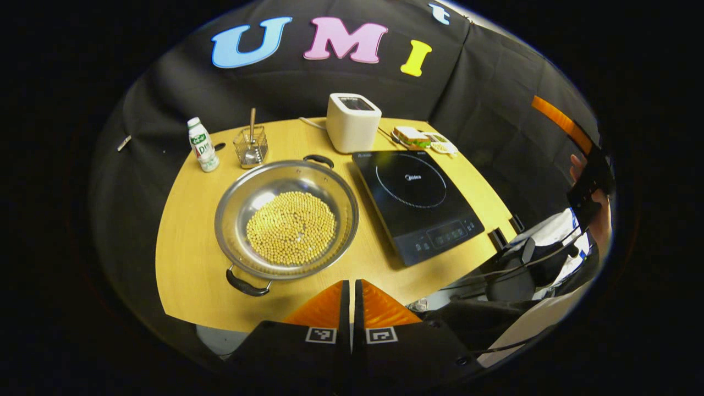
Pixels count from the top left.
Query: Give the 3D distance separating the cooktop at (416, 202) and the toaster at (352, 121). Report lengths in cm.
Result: The straight-line distance between the cooktop at (416, 202) and the toaster at (352, 121) is 29.7 centimeters.
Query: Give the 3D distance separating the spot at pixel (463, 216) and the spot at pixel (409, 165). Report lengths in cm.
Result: The straight-line distance between the spot at pixel (463, 216) and the spot at pixel (409, 165) is 20.8 centimeters.
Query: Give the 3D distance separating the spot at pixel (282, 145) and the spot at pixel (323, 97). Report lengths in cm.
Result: The straight-line distance between the spot at pixel (282, 145) and the spot at pixel (323, 97) is 38.8 centimeters.
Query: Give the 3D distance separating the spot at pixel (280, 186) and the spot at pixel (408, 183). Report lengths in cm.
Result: The straight-line distance between the spot at pixel (280, 186) and the spot at pixel (408, 183) is 29.6 centimeters.
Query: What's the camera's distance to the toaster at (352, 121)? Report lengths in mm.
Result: In this image, the depth of the toaster at (352, 121) is roughly 446 millimeters.
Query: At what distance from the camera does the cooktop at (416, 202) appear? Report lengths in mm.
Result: The distance between the lens and the cooktop at (416, 202) is 369 millimeters.
